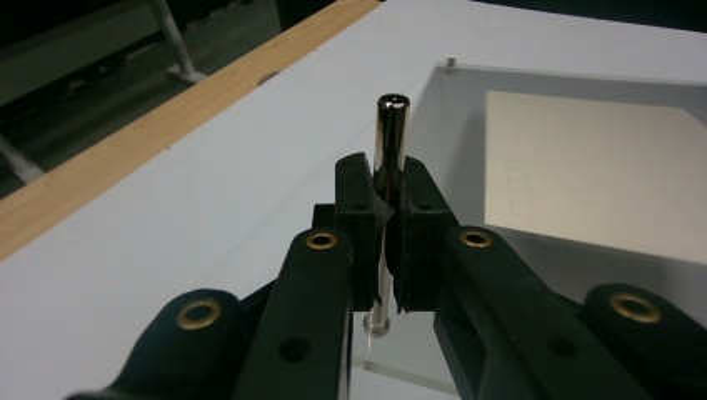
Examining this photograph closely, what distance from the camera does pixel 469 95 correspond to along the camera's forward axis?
1.086ft

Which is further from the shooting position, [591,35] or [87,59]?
[87,59]

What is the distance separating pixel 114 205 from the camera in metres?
0.265

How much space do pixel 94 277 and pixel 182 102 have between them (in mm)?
231

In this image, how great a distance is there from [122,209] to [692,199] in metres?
0.388

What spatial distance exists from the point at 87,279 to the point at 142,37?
1674 millimetres

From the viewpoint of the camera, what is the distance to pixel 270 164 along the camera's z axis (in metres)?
0.286

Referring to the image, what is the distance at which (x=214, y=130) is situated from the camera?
0.319 meters

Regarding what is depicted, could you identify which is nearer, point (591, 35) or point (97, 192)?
point (97, 192)

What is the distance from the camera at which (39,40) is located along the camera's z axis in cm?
124.9

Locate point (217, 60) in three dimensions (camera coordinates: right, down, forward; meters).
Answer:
(-0.688, -0.705, 1.821)

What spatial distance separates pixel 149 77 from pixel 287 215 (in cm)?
191.9

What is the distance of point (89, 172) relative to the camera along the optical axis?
324mm

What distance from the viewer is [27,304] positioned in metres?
0.214

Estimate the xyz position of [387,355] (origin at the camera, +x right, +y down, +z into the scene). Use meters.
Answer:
(0.017, 0.079, 0.182)

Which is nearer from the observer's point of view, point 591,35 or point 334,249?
point 334,249

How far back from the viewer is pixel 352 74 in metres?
0.370
